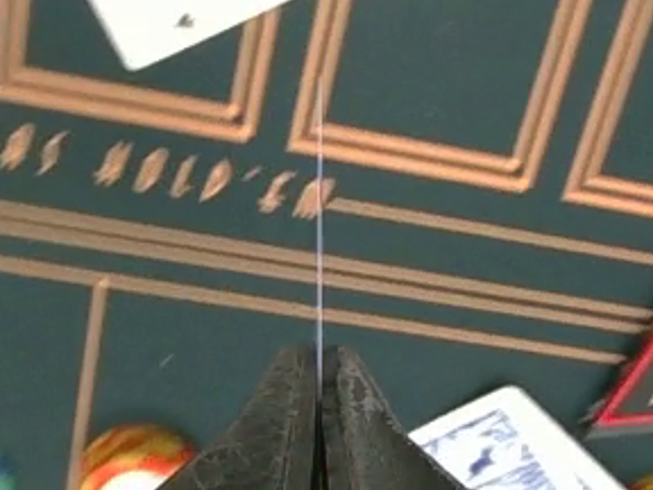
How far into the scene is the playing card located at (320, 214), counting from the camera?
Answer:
Approx. 31.7 cm
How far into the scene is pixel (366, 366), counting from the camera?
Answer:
Approx. 34.2 cm
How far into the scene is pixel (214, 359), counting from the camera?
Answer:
Approx. 33.6 cm
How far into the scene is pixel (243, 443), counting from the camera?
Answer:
Approx. 10.4 cm
